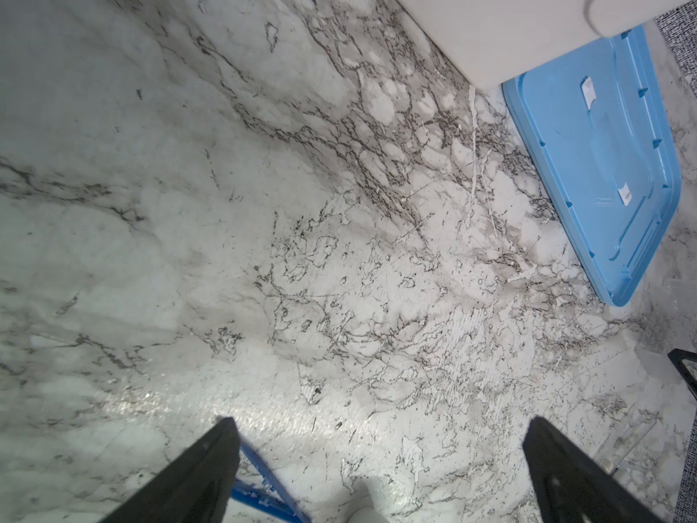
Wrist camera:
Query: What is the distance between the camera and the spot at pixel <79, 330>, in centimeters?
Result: 17.1 centimeters
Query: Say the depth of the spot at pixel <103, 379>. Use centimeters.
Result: 17.5 centimeters
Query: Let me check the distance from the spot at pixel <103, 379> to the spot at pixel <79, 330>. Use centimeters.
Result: 2.8 centimeters
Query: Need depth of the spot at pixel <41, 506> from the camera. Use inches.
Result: 6.6 inches
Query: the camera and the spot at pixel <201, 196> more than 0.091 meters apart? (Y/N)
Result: Y
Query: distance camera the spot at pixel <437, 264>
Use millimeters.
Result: 253 millimeters
